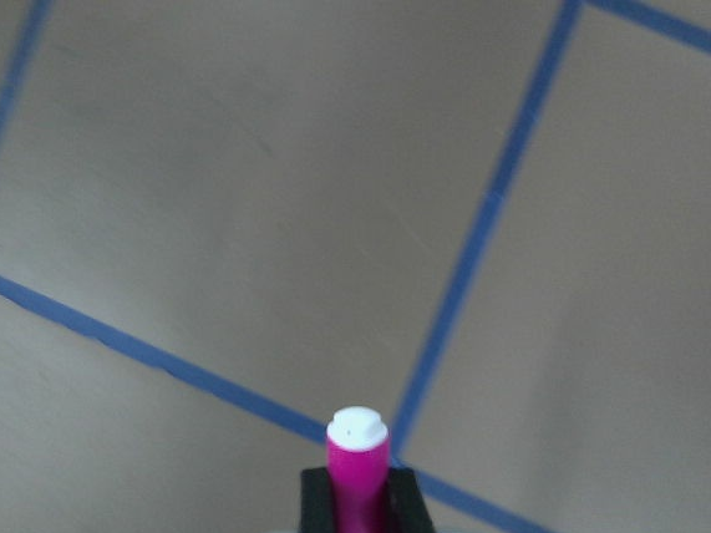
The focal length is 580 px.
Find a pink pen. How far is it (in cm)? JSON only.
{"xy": [357, 438], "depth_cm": 13.6}
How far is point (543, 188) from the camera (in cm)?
27.4
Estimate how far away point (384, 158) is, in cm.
27.9
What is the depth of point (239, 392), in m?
0.285
